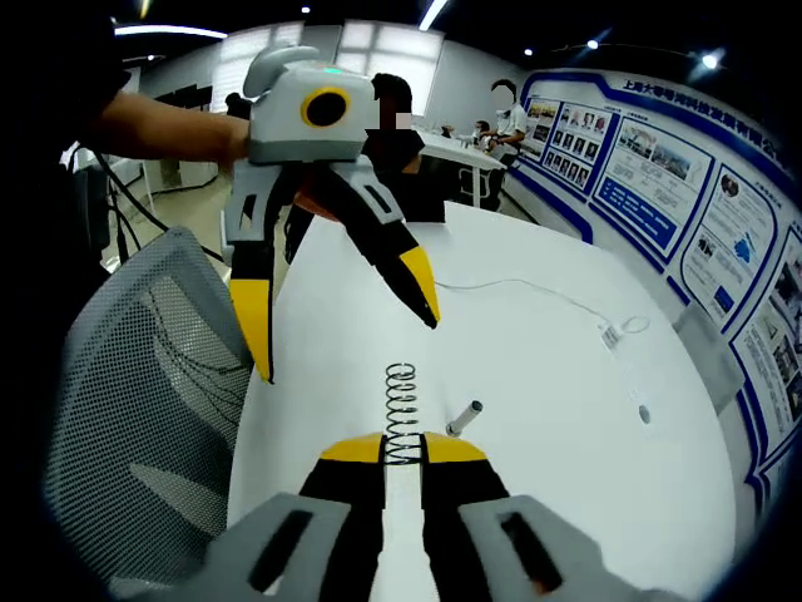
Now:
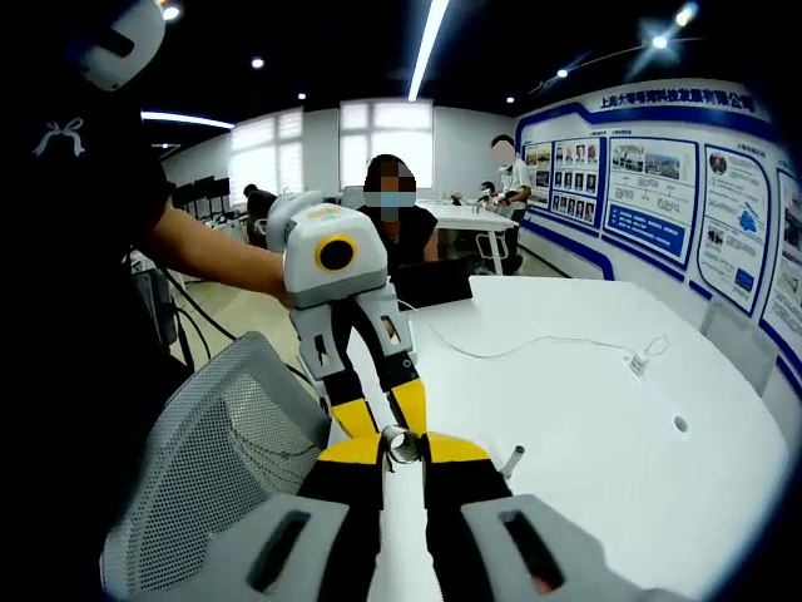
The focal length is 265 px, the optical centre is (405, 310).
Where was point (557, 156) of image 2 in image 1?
[562, 116]
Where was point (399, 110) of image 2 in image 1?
[406, 37]
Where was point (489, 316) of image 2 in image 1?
[460, 245]
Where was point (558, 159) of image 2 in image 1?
[562, 120]
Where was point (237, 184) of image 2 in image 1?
[220, 93]
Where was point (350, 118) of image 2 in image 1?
[352, 36]
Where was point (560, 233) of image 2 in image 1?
[547, 189]
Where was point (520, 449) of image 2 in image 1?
[477, 405]
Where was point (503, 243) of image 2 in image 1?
[486, 183]
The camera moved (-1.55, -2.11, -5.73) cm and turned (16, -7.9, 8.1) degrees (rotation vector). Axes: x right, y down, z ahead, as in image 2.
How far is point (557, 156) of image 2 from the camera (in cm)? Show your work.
In image 1: (562, 116)
Lens distortion: too large to triangulate
Depth by eye ≈ 269.0 cm
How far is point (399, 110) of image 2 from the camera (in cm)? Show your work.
In image 1: (406, 37)
Lens distortion: too large to triangulate
Depth by eye ≈ 355.9 cm
